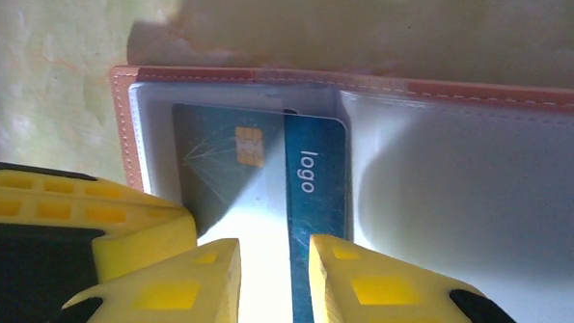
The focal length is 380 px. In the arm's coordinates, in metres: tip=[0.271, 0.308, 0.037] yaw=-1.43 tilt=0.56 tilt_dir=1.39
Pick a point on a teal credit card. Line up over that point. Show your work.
Teal credit card: at (263, 174)
Spot straight below the gripper: (296, 230)
Offset right in the image ≈ -0.009 m
Offset up in the image ≈ 0.014 m
Image right, in the arm's axes = (cos(yaw), sin(yaw)) = (cos(-1.43), sin(-1.43)) = (0.140, -0.990)
Image up, in the arm's axes = (-sin(yaw), cos(yaw)) = (0.990, 0.140)
Move = offset right * image right + offset up * image up = -0.009 * (0.140, -0.990) + 0.014 * (0.990, 0.140) = (0.013, 0.011) m
Target = tip + move = (0.271, 0.308) + (0.013, 0.011) = (0.284, 0.319) m
Length of the move = sqrt(0.013^2 + 0.011^2) = 0.017 m
Lined up before the move (within 0.02 m)? 0.017 < 0.02, so yes
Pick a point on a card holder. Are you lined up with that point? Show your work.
Card holder: at (463, 167)
Spot straight below the gripper: (296, 230)
Offset right in the image ≈ 0.039 m
Offset up in the image ≈ 0.023 m
Image right, in the arm's axes = (cos(yaw), sin(yaw)) = (cos(-1.43), sin(-1.43)) = (0.140, -0.990)
Image up, in the arm's axes = (-sin(yaw), cos(yaw)) = (0.990, 0.140)
Move = offset right * image right + offset up * image up = 0.039 * (0.140, -0.990) + 0.023 * (0.990, 0.140) = (0.028, -0.035) m
Target = tip + move = (0.271, 0.308) + (0.028, -0.035) = (0.299, 0.273) m
Length of the move = sqrt(0.028^2 + (-0.035)^2) = 0.045 m
Lined up (within 0.02 m)? 0.045 >= 0.02, so no
